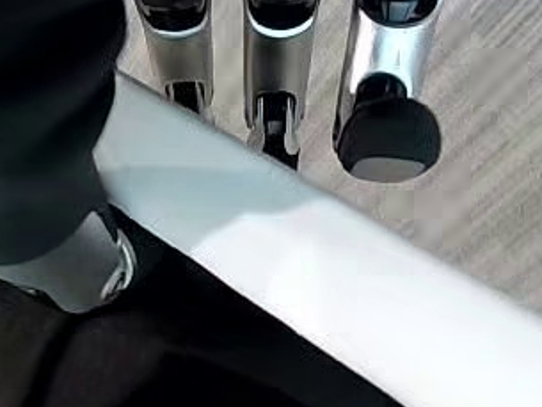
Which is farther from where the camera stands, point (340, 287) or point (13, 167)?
point (340, 287)

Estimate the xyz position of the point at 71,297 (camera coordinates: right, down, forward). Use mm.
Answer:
(-34, 16, 92)

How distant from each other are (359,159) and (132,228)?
49 millimetres

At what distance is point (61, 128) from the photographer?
0.062 meters

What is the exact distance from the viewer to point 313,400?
0.366 feet

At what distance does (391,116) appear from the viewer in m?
0.121

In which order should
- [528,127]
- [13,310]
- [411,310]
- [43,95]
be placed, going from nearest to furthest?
[43,95], [411,310], [13,310], [528,127]

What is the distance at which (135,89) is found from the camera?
109 millimetres

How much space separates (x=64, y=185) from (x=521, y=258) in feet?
2.597

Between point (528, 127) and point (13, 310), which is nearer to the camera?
point (13, 310)

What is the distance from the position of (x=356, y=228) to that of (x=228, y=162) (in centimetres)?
2.5

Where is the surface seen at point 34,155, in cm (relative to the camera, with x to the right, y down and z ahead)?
(-2.6, -0.5, 6.1)

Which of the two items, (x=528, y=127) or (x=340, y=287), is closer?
(x=340, y=287)

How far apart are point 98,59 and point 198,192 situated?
40 mm

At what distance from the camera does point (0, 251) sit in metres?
0.072

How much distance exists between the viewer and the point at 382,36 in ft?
0.390

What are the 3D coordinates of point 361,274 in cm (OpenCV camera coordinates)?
(1.4, 1.1, 9.0)

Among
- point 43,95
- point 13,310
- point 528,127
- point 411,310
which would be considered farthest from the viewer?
point 528,127

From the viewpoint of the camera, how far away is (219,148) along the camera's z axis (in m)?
0.101

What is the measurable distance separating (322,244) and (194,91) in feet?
0.229

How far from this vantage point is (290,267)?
0.305ft

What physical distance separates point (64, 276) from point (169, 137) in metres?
0.033

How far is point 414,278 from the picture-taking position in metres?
0.088
